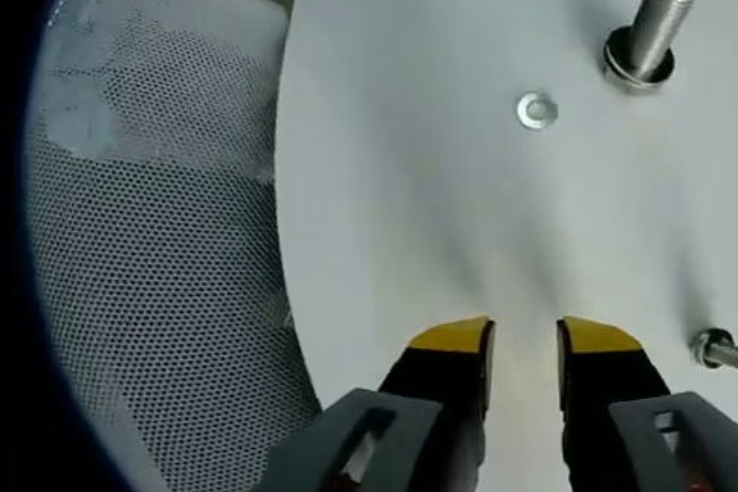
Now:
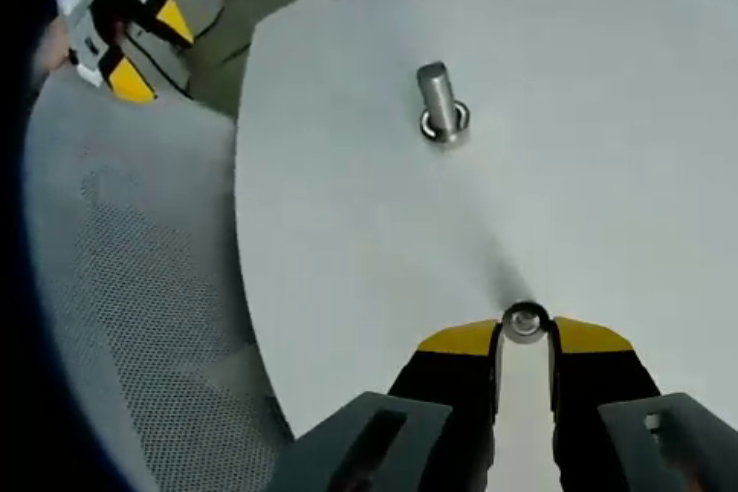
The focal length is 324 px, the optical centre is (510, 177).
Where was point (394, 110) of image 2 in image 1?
[544, 21]
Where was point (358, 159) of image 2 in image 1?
[488, 79]
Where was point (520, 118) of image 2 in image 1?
[710, 75]
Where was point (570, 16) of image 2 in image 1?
out of view
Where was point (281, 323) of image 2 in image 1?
[340, 312]
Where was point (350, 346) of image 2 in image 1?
hidden
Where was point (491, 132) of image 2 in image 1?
[679, 83]
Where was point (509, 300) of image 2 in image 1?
[687, 314]
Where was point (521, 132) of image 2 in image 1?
[713, 93]
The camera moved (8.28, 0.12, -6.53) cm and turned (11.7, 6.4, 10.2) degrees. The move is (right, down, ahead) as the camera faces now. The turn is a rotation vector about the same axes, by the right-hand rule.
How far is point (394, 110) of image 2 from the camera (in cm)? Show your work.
In image 1: (544, 21)
Lens distortion: too large to triangulate
Estimated depth ≈ 25.3 cm
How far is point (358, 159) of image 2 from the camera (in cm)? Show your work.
In image 1: (488, 79)
Lens distortion: too large to triangulate
Estimated depth ≈ 23.2 cm
